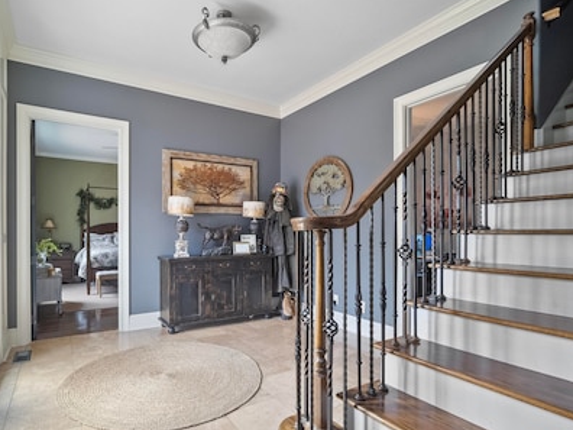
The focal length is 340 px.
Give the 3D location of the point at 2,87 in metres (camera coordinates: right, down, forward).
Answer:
(-2.49, -1.11, 2.70)

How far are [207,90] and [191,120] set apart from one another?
425 millimetres

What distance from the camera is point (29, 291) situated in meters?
2.96

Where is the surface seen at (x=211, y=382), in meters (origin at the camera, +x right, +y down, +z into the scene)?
(-0.56, 1.21, 2.34)

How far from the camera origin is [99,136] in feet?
18.6

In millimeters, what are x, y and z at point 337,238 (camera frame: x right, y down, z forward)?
(565, 290, 4239)

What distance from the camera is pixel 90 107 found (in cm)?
337

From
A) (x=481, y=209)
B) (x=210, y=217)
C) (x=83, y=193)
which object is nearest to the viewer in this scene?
(x=481, y=209)

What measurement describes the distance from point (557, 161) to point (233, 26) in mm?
2445

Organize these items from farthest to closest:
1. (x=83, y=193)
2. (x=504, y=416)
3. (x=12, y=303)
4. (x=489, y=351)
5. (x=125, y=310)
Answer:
(x=83, y=193)
(x=125, y=310)
(x=12, y=303)
(x=489, y=351)
(x=504, y=416)

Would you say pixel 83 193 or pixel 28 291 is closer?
pixel 28 291

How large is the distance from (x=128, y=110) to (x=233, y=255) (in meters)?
1.99

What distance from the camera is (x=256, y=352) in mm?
2978

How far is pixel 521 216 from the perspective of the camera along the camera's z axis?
221cm

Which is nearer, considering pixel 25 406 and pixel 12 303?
pixel 25 406

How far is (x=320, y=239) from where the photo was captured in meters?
1.45

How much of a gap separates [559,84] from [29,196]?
448 cm

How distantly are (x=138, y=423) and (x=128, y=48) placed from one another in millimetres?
3179

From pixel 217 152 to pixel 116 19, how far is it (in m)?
1.80

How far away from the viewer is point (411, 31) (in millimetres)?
3237

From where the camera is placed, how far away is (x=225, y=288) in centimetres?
377

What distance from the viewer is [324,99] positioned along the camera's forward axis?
4190mm

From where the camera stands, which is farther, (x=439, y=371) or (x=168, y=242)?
(x=168, y=242)
